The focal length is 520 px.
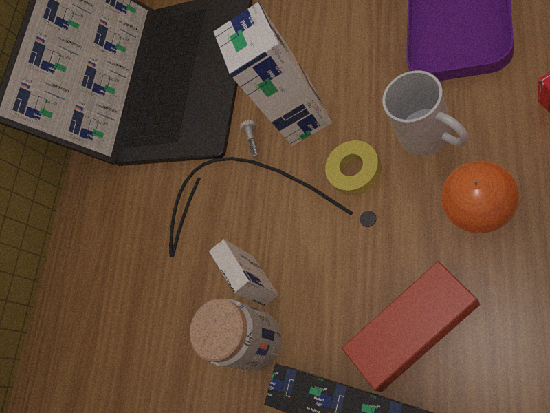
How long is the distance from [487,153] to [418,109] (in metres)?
0.107

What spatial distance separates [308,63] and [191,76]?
0.685ft

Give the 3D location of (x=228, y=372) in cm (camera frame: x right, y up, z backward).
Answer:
(-6.0, -21.5, -66.7)

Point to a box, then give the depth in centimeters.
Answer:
[243, 273], 61.1 centimeters

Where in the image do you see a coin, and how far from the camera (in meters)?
(368, 219), 0.658 meters

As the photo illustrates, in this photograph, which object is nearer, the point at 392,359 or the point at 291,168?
the point at 392,359

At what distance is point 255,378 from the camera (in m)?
0.649

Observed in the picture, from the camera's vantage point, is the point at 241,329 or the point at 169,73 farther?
the point at 169,73

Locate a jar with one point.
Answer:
[235, 335]

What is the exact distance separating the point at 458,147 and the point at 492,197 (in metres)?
0.125

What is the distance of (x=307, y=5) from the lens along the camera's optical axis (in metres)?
0.832

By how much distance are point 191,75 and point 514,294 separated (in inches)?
23.58

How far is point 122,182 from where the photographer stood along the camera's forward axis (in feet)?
2.854

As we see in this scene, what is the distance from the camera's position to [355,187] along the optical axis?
661mm

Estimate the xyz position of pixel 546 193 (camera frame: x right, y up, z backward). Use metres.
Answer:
(0.306, 0.015, -0.581)

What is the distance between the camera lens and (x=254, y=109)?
0.803m

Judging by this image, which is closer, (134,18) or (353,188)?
(353,188)

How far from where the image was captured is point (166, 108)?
868 mm

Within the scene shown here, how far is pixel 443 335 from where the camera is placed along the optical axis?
56.3 centimetres

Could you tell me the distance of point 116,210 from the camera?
853 millimetres
